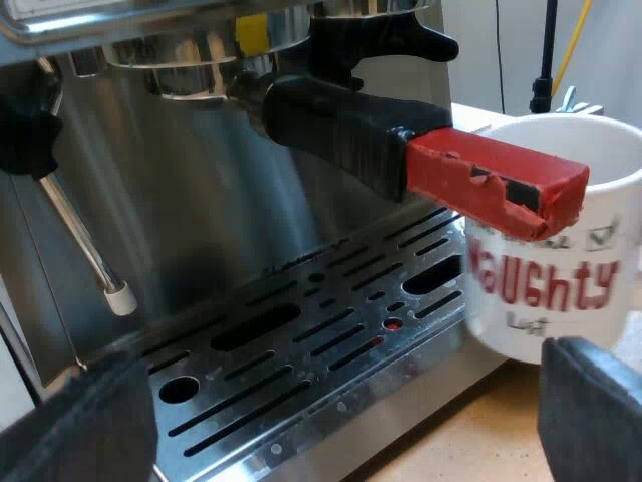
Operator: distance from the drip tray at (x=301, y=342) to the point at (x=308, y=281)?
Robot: Roughly 0.063m.
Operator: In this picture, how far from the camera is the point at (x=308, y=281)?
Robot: It's roughly 0.378m from the lens.
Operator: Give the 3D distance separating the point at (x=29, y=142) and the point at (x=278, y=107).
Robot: About 0.118m.
